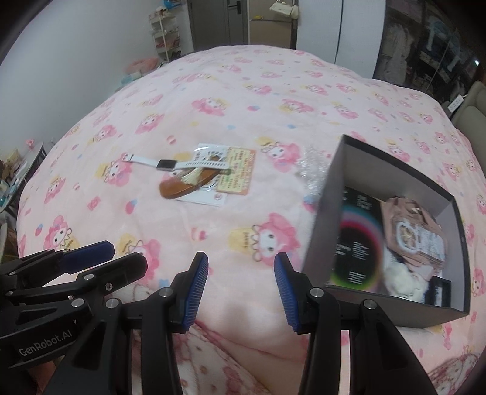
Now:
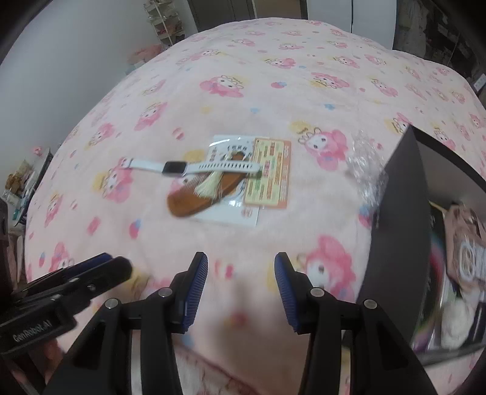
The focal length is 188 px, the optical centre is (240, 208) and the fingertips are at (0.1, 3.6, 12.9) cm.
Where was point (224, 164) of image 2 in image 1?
[204, 162]
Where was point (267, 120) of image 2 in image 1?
[240, 134]
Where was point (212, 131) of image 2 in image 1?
[197, 140]
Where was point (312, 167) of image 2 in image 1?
[269, 168]
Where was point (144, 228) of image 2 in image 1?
[139, 206]
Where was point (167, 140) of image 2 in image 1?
[162, 144]
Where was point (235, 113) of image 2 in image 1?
[217, 128]
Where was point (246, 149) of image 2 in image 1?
[222, 154]
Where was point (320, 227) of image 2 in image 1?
[271, 207]
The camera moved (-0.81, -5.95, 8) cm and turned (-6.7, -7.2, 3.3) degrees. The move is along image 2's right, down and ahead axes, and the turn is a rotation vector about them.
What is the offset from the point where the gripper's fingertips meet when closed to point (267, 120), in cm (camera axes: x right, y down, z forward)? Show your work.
Match in image 1: (240, 134)
Lens distortion: too large to triangulate
Depth ≈ 28.0 cm
Right of the camera ≈ 4.4 cm
Down from the camera ≈ -14.3 cm
From the fingertips = (right, down, depth) − fingertips = (4.4, -14.3, 28.0) − (0.1, 3.6, 12.9) = (4.3, -17.9, 15.1) cm
If I closed now, would that point be between the fingertips? no
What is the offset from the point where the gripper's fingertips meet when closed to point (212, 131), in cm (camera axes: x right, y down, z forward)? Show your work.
Match in image 1: (197, 140)
Lens distortion: too large to triangulate
Depth ≈ 28.4 cm
Right of the camera ≈ -4.6 cm
Down from the camera ≈ -12.4 cm
From the fingertips = (right, down, depth) − fingertips = (-4.6, -12.4, 28.4) − (0.1, 3.6, 12.9) = (-4.7, -16.0, 15.5) cm
If I closed now, would that point be between the fingertips? no
